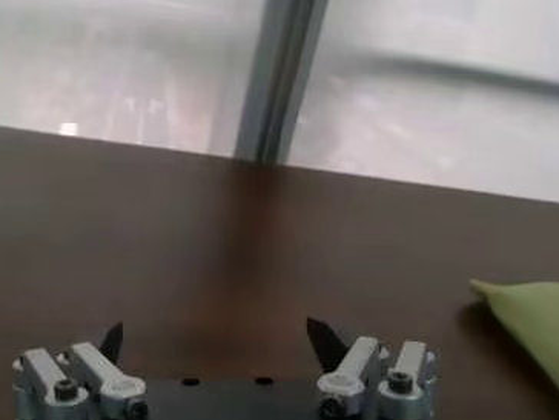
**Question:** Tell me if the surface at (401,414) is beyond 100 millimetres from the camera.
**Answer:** yes

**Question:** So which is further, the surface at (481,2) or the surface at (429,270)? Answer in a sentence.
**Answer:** Of the surface at (481,2) and the surface at (429,270), the one farther from the camera is the surface at (481,2).

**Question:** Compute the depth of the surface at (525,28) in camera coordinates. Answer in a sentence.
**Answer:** The surface at (525,28) has a depth from the camera of 906 millimetres.

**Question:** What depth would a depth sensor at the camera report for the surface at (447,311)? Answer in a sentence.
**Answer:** Along the camera's viewing axis, the surface at (447,311) is 510 millimetres out.

